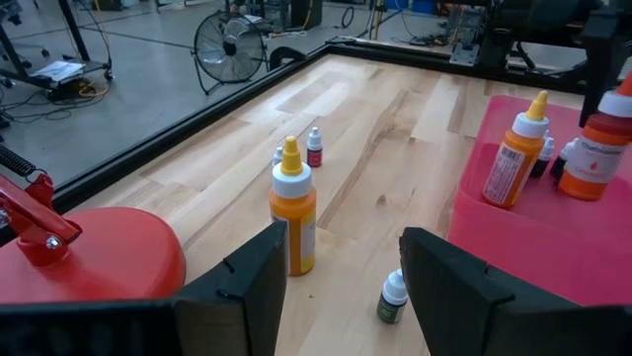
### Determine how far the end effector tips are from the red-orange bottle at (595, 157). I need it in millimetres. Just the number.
287

